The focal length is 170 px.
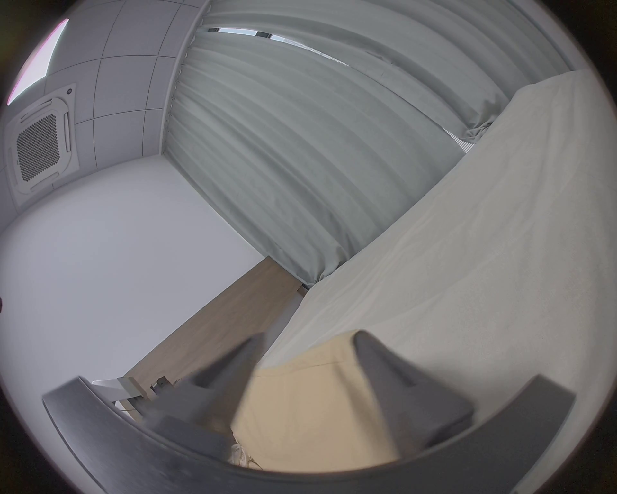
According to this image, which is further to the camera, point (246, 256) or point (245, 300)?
point (246, 256)

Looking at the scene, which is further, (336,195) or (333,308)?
(336,195)

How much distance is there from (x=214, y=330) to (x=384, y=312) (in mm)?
982

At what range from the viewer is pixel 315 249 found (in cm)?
123.8

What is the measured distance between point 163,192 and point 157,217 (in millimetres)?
369

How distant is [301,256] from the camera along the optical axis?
52.41 inches

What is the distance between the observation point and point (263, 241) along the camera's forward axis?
1418 mm

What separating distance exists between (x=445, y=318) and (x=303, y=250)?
113.3 centimetres

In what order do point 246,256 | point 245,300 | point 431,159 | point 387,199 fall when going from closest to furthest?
point 431,159
point 387,199
point 245,300
point 246,256

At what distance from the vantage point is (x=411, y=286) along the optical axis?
34.6cm

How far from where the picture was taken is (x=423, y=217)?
0.558 meters

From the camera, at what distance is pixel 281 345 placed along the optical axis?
78.3cm

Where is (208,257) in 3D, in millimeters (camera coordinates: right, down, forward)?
(-811, 82, 1228)

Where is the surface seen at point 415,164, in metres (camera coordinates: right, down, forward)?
(0.549, -0.425, 0.708)

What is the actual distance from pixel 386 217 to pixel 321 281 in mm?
673

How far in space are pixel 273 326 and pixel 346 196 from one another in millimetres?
987

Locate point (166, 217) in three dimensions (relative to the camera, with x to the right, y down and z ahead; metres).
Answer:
(-1.282, -0.266, 1.213)

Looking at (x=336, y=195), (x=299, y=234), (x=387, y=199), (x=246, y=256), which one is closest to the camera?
(x=387, y=199)

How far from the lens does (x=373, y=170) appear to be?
0.819 metres

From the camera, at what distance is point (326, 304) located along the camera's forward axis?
0.780 m

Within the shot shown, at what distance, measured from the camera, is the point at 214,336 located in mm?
855

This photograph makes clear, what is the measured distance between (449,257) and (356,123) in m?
0.800
